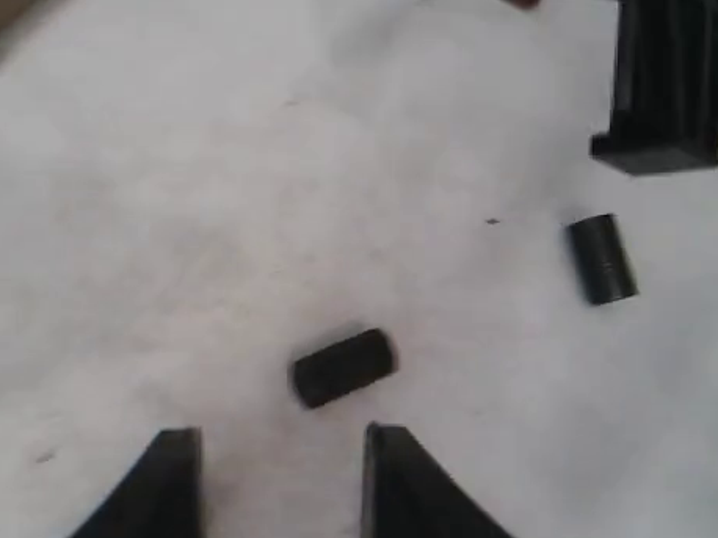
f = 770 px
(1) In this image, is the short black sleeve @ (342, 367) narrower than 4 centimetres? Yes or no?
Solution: Yes
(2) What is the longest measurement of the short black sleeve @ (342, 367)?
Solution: 3.9 centimetres
